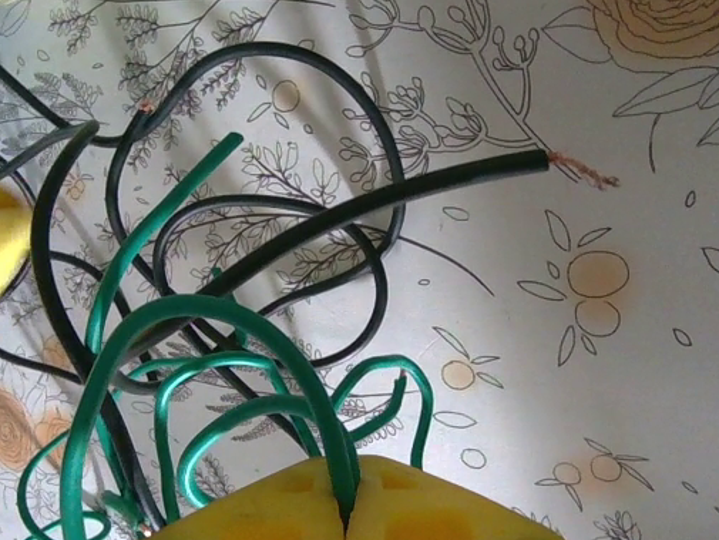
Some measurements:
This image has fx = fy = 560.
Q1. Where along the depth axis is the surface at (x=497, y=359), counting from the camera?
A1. Approximately 14.0 cm.

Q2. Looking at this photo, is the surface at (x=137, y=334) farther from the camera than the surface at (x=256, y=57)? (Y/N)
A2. N

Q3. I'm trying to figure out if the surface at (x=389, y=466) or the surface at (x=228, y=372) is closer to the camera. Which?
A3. The surface at (x=389, y=466) is nearer.

